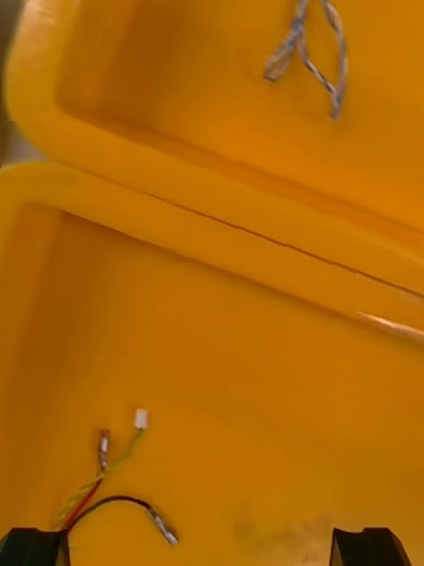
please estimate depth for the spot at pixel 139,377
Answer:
Around 28 centimetres
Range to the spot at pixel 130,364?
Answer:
Around 28 centimetres
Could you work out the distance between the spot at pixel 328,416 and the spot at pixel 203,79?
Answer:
Around 17 centimetres
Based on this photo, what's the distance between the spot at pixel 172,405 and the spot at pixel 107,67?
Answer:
Around 16 centimetres
